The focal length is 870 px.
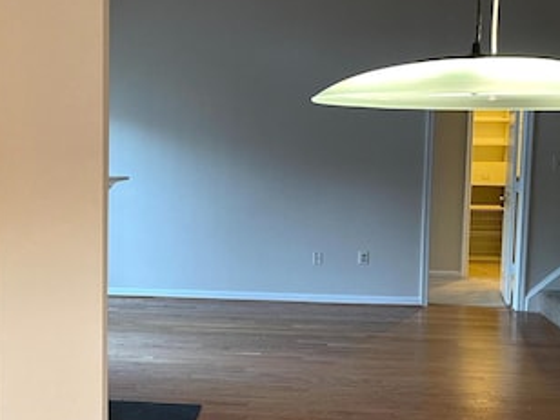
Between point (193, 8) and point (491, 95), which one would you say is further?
point (193, 8)

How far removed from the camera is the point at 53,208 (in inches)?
131

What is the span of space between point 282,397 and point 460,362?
144 centimetres

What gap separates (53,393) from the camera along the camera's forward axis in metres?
3.38

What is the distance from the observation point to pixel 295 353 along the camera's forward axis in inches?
227

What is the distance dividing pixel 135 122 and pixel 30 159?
4.42 meters

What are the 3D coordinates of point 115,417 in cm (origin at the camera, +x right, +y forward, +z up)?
(-82, 425, -103)

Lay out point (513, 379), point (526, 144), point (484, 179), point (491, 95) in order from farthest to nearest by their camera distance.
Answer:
point (484, 179) > point (526, 144) > point (513, 379) > point (491, 95)

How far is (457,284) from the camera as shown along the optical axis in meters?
8.73

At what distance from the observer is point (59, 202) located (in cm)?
332

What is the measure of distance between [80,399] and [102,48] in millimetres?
1378

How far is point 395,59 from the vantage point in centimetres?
752

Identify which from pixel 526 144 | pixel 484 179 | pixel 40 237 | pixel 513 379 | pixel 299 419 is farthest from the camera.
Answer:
pixel 484 179

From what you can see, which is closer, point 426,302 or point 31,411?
point 31,411

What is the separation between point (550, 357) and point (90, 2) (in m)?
3.99

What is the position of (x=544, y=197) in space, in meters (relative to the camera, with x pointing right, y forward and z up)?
(2.16, 7.42, 0.10)

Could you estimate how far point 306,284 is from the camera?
7618 mm

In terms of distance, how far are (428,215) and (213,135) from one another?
77.1 inches

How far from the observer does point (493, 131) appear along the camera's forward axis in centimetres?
1072

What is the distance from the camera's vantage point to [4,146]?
3298 millimetres

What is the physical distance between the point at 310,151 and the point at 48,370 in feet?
14.8

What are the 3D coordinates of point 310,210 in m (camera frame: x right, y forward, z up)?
(0.25, 7.60, 0.00)

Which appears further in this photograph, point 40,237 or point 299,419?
point 299,419
